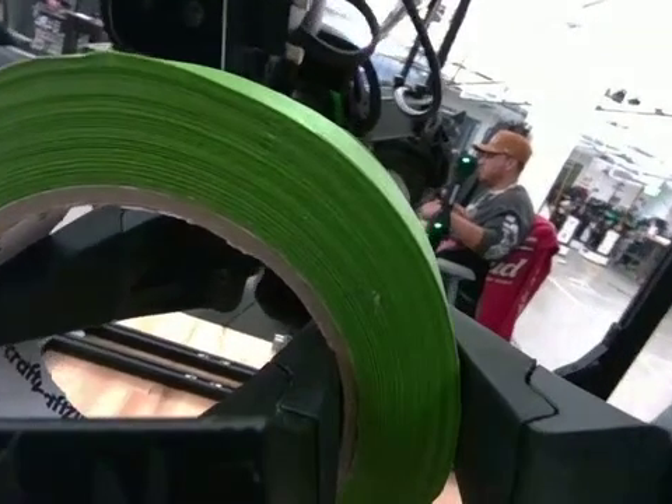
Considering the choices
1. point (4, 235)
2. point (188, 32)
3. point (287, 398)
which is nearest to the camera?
point (287, 398)

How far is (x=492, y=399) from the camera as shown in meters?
0.07

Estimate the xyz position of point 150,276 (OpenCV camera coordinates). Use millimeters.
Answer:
(-53, 7, 132)

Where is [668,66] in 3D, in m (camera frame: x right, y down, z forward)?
(2.454, -1.369, 3.265)

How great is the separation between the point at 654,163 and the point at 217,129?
4.21 meters

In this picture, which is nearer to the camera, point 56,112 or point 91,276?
point 56,112

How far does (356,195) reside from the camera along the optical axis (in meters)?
0.07

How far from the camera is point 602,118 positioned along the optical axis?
350.9cm

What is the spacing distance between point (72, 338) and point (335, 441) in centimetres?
64.9

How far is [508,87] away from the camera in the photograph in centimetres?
370.6

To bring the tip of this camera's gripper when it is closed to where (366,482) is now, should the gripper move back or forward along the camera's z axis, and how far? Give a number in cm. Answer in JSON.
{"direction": "back", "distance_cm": 2.5}

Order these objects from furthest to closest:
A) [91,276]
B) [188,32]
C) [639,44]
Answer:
1. [639,44]
2. [188,32]
3. [91,276]

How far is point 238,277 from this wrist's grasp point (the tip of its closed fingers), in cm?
6.5

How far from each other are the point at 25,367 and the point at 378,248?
0.09 m

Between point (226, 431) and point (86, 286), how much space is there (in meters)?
0.10

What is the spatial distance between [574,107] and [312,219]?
414.5 cm

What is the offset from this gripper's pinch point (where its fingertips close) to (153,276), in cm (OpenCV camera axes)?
(-6.6, -1.3, 2.4)

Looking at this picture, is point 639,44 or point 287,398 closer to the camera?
point 287,398

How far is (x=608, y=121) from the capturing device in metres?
3.50

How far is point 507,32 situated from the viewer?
360.6cm

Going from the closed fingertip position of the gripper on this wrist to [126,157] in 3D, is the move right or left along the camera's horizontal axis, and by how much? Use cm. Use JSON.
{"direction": "left", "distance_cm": 4.6}

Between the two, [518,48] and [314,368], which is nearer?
[314,368]

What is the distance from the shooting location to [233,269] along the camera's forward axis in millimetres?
151

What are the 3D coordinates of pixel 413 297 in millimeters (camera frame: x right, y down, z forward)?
(13, 8, 75)

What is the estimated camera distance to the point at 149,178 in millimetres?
73

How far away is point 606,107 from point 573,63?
431 millimetres

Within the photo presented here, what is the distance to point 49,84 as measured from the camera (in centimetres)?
7.1
